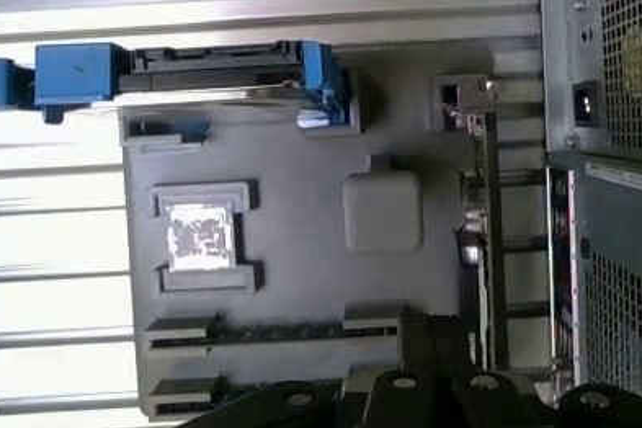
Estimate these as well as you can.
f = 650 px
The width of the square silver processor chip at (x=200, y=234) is 3.7 cm.
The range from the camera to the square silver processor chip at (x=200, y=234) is 36.1 cm.
